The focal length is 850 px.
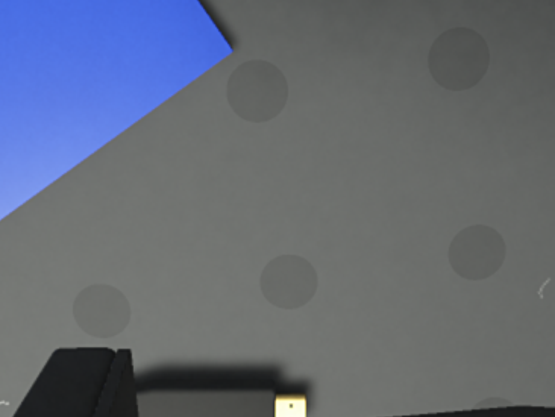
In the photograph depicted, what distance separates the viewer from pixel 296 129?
0.592ft

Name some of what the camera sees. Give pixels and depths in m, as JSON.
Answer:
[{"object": "plug", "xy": [216, 410], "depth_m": 0.188}]

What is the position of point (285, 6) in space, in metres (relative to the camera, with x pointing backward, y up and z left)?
(-0.175, 0.040, -0.002)

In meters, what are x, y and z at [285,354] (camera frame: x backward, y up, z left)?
(-0.192, -0.033, -0.002)

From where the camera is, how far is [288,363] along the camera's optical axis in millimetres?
193

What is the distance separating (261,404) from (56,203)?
2.45 inches

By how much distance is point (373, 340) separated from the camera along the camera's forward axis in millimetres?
191

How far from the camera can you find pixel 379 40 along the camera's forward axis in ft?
0.578

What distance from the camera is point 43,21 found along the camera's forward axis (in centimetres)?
17.3

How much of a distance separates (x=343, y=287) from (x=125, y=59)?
0.219ft

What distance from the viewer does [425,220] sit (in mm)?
185

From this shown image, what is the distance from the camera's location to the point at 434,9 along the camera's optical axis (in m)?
0.175

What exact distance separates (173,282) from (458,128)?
70mm

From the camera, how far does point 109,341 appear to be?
0.191 m
